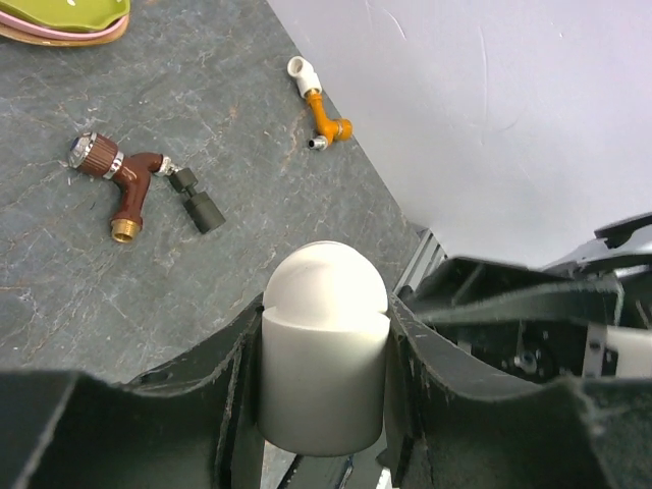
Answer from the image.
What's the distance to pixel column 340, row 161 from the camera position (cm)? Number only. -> 71.1
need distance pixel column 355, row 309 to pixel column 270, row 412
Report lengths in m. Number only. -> 0.036
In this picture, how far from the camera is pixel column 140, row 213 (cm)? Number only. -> 37.4
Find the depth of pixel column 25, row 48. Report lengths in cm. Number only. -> 37.4
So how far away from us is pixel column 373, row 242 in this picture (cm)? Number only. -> 68.9
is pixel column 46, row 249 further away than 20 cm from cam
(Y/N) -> Y
